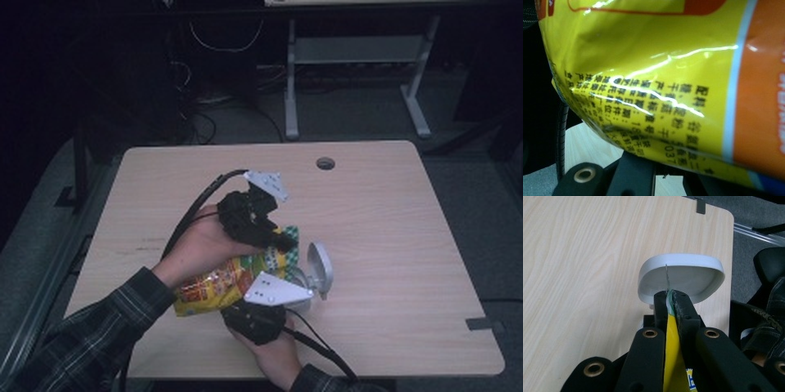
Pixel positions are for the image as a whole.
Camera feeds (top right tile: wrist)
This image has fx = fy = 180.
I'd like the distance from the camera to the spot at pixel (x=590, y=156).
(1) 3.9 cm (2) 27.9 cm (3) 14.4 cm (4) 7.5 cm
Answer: (2) 27.9 cm
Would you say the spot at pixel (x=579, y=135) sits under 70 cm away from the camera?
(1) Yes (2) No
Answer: (1) Yes
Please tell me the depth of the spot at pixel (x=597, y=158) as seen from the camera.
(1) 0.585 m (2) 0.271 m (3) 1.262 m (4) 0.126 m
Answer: (2) 0.271 m
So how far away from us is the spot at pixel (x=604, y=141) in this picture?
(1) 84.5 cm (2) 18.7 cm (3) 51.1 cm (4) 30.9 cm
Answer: (4) 30.9 cm
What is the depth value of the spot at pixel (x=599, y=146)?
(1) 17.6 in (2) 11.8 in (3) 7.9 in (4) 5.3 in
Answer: (2) 11.8 in
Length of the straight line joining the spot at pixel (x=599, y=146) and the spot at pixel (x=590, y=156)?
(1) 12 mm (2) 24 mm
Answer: (2) 24 mm
